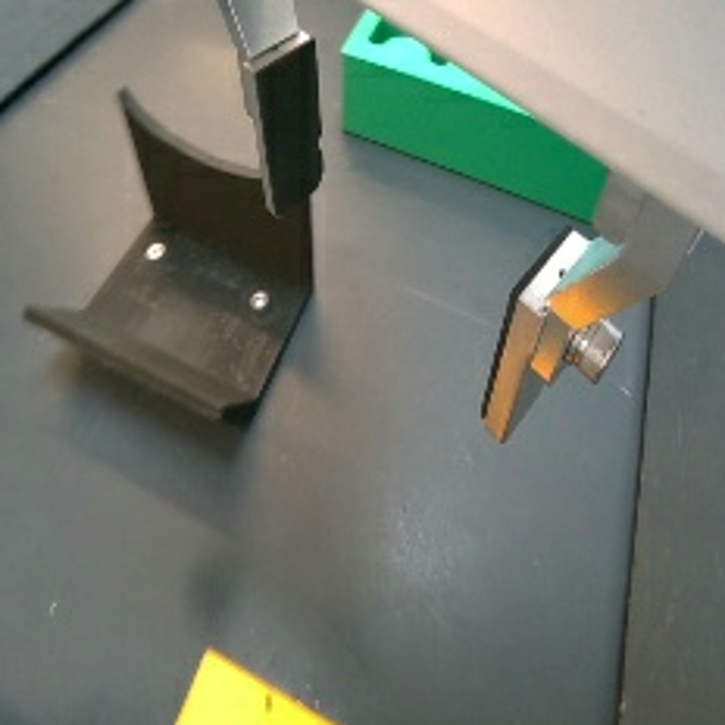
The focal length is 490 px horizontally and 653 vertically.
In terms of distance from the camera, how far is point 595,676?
21.9cm

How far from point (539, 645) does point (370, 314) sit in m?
0.169

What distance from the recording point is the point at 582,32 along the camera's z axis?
0.063m

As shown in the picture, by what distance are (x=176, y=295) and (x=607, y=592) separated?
0.892 feet

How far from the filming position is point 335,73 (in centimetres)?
43.4

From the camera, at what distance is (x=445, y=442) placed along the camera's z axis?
27.2cm

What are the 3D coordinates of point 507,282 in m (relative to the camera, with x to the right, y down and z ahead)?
(0.098, -0.040, 0.328)

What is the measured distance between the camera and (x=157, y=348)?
285mm

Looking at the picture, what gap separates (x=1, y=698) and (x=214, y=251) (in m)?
0.207

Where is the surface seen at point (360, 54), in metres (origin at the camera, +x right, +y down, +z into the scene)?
(-0.001, -0.168, 0.357)

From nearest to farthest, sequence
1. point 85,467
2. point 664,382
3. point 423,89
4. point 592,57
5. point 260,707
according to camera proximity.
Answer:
1. point 592,57
2. point 260,707
3. point 85,467
4. point 664,382
5. point 423,89

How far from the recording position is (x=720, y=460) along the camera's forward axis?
0.758 feet

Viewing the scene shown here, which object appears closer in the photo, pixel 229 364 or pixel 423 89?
pixel 229 364

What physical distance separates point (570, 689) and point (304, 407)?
0.553ft

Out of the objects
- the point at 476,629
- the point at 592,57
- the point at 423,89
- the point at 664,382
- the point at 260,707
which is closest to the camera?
the point at 592,57

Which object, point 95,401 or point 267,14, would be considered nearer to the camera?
point 267,14

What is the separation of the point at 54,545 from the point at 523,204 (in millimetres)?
338

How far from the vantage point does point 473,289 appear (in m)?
0.325

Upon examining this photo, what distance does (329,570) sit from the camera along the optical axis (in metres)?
0.237

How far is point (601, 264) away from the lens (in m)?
0.095

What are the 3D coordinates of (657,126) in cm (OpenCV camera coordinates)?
(3.7, -2.2, 6.1)

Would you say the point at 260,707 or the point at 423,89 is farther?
the point at 423,89

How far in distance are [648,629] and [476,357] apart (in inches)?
5.44
